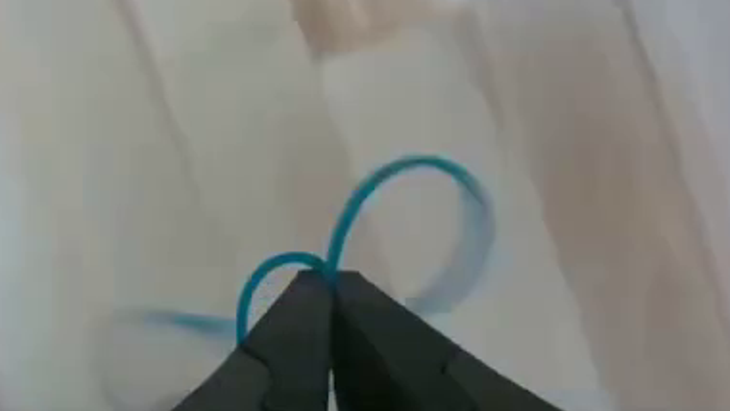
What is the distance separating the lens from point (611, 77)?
169mm

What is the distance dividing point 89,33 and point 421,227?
11.2 cm

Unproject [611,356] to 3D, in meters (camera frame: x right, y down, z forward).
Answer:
(0.065, 0.040, 0.180)

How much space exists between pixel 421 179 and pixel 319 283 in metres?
0.081

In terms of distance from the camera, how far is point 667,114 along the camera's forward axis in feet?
0.556

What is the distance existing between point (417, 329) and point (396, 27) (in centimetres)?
10.7

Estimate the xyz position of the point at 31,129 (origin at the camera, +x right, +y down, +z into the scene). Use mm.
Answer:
(-103, -23, 179)

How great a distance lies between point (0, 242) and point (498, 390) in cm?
17.5

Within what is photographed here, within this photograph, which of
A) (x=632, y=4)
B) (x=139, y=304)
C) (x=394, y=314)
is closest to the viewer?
(x=394, y=314)

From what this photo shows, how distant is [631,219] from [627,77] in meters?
0.037

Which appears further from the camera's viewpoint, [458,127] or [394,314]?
[458,127]

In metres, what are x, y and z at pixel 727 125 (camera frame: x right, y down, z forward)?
(0.089, -0.020, 0.169)

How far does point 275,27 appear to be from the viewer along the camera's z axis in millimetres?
171

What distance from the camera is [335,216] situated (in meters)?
0.178

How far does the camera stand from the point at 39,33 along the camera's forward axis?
174mm

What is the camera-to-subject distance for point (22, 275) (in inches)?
7.37

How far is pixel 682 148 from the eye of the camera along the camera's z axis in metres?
0.171

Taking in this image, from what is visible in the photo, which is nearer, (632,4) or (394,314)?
(394,314)

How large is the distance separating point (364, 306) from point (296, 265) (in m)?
0.093

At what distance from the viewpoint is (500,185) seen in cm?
17.5

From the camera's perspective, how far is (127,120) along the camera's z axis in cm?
17.7

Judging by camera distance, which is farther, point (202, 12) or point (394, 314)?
point (202, 12)

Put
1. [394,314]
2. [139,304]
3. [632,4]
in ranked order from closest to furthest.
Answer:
[394,314], [632,4], [139,304]
